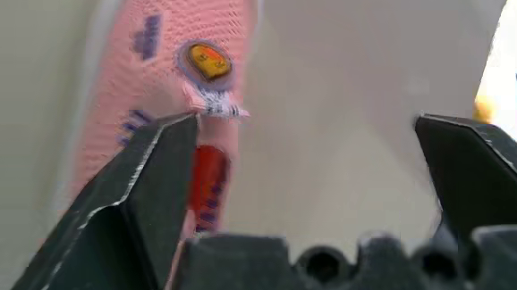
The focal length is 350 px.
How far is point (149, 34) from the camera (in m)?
0.14
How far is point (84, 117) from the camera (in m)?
0.15
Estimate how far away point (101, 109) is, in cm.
14.4
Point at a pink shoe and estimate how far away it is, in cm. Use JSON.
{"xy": [173, 25], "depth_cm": 14.9}
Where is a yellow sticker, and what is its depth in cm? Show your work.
Location: (213, 65)
Opposite edges: (193, 44), (223, 76)
Size in pixels = sqrt((223 - 193)^2 + (76 - 44)^2) = 44 px
Real size: about 1.8 cm
Distance = focal length * real size / size in pixels = 350 * 1.8 / 44 = 14.3 cm
